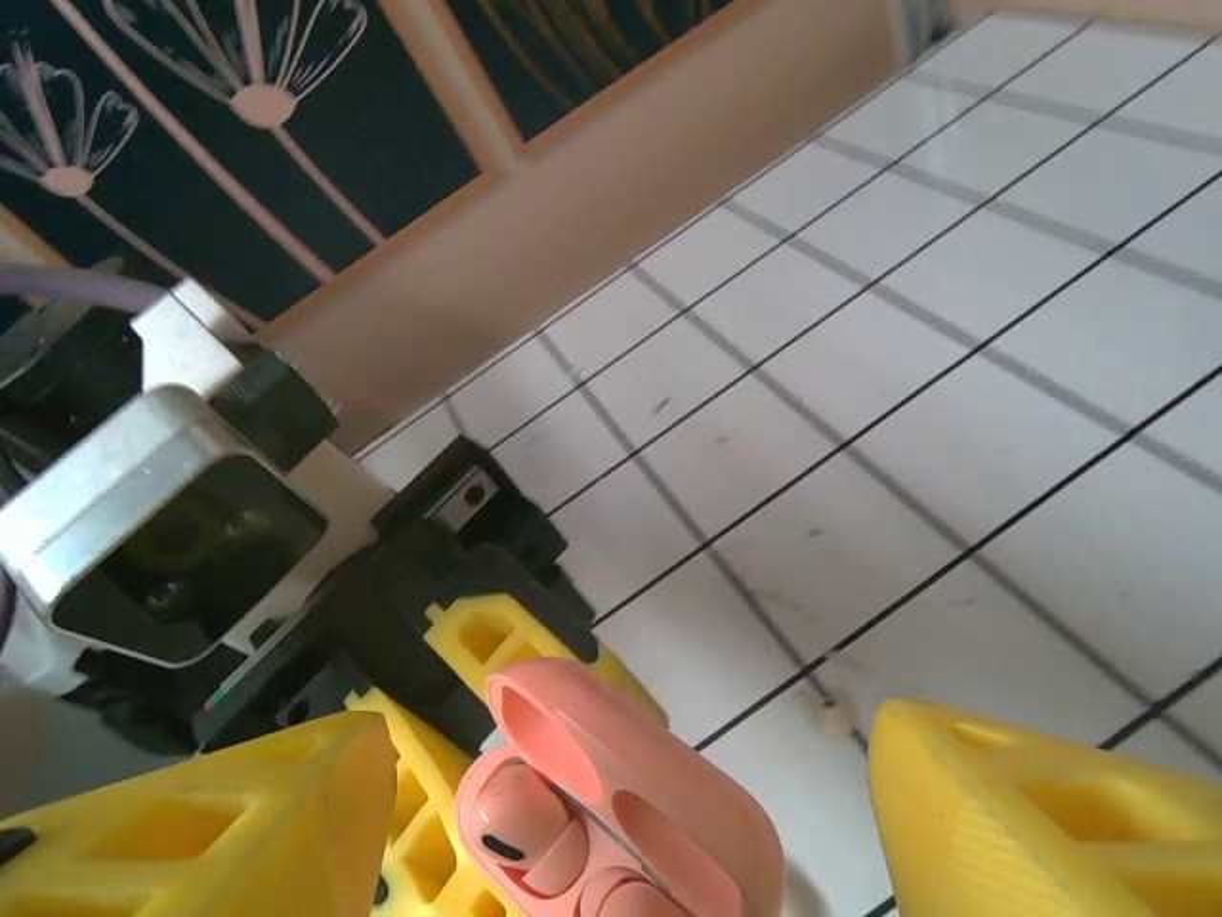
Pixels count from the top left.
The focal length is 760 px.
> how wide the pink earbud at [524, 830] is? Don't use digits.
thirteen millimetres
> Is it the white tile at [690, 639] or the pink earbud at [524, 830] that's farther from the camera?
the white tile
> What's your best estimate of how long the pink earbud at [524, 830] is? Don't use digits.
twenty-one millimetres
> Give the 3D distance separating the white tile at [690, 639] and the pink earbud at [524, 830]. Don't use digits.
two hundred ninety-four millimetres
